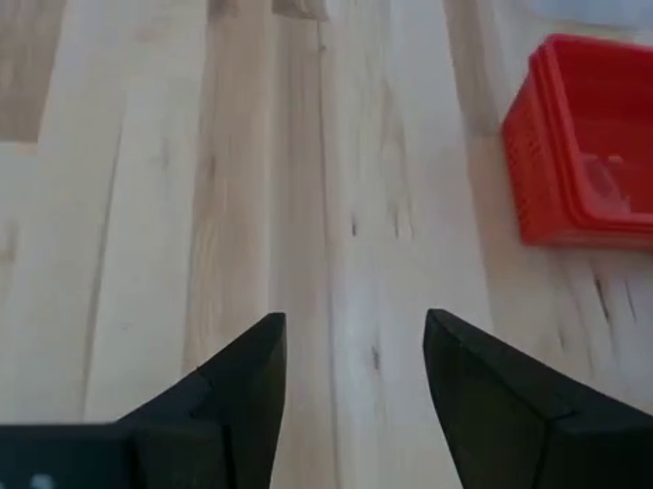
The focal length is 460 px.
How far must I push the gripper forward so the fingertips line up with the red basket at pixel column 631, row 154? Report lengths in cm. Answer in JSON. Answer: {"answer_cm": 22.7}
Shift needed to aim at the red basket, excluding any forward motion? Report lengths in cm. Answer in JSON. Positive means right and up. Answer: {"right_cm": 21.2, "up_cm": 1.2}
